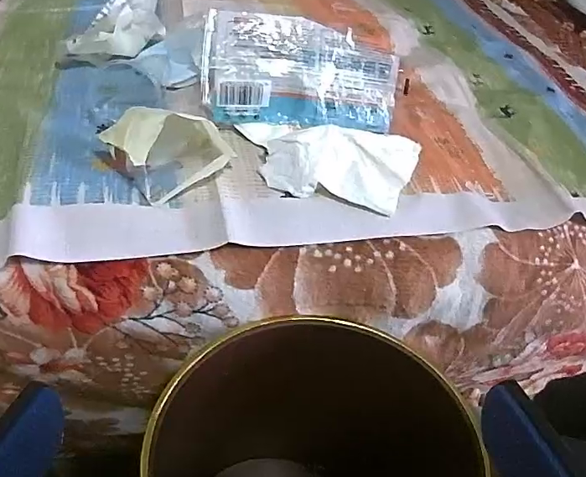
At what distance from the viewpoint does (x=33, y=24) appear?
556mm

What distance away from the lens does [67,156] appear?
391 mm

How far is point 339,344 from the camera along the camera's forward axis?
41.2 cm

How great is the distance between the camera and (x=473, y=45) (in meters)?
0.751

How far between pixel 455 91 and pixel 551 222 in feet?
0.769

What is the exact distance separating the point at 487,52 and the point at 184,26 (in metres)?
0.492

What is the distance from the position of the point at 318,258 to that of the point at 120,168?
174mm

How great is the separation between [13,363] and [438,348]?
1.236 ft

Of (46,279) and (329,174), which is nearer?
(46,279)

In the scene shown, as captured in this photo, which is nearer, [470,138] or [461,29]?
[470,138]

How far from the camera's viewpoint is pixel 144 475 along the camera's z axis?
0.936ft

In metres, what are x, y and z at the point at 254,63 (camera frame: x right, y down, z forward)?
(-0.032, -0.150, 0.423)

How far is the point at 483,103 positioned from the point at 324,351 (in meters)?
0.390

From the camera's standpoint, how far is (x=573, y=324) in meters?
0.489

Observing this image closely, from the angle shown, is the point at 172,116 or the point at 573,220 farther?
the point at 573,220

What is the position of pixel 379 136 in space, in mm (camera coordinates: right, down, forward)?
(76, -90, 443)

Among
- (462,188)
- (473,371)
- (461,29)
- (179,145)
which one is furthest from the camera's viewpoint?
(461,29)

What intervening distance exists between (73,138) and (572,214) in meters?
0.485

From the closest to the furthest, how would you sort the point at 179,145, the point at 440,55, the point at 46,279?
the point at 46,279, the point at 179,145, the point at 440,55

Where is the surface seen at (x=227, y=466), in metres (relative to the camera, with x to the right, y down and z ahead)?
(-0.071, 0.253, 0.530)

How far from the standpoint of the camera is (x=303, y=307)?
1.303 feet

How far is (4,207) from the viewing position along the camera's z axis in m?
0.345

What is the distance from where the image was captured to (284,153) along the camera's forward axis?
0.408 metres
